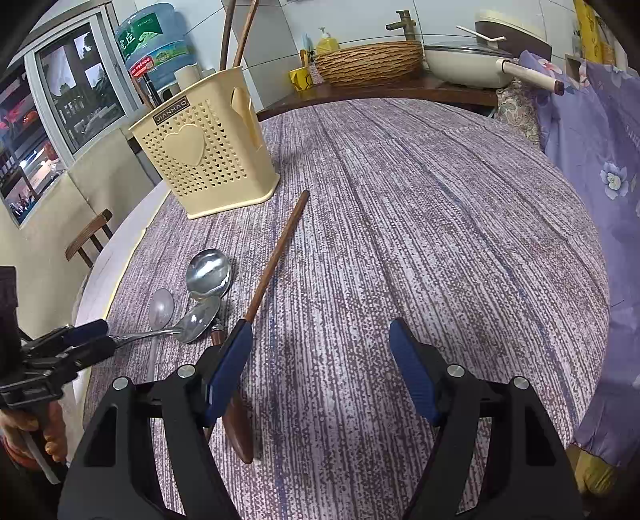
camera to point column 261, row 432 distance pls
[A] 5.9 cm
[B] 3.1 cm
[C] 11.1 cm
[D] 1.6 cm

C

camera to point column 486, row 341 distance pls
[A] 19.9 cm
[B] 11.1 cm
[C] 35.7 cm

B

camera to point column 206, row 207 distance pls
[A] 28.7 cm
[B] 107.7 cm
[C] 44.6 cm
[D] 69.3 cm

A

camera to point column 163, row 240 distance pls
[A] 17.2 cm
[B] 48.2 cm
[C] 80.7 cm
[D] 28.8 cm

D

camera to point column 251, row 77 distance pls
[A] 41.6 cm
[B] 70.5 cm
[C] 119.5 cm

B

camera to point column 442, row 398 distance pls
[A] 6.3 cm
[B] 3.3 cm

A

